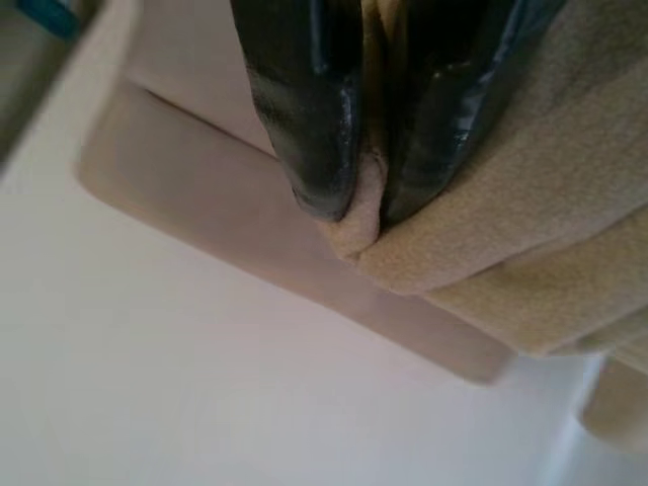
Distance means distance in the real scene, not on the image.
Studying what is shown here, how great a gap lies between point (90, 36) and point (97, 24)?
1.48 inches

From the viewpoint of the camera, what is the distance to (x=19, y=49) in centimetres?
95.7

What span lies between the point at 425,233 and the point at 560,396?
0.873m

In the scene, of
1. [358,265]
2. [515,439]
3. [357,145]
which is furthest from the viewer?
[515,439]

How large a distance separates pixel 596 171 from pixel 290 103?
2.15 inches

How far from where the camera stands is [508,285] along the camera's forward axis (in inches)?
3.78

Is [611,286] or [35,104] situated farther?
[35,104]

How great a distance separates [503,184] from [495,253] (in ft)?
0.050

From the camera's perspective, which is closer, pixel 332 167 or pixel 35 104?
pixel 332 167

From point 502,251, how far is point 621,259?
0.072ft

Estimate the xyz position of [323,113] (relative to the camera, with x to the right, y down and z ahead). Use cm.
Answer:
(0.0, -1.8, 5.9)

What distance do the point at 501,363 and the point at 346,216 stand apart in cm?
77.2

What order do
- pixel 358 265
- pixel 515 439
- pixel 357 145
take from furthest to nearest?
pixel 515 439 > pixel 358 265 > pixel 357 145

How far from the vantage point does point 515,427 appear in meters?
0.755

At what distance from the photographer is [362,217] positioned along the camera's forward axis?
0.084 m

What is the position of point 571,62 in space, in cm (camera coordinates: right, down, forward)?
(4.0, -2.9, 6.7)

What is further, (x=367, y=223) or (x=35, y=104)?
(x=35, y=104)

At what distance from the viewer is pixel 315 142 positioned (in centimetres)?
6.4

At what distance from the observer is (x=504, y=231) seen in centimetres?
8.1

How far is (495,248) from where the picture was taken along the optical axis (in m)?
0.084

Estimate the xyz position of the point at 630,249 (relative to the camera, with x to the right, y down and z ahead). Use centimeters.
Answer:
(5.9, 0.2, 7.9)

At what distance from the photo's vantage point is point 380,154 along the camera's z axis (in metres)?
0.074

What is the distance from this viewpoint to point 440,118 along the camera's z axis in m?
0.061
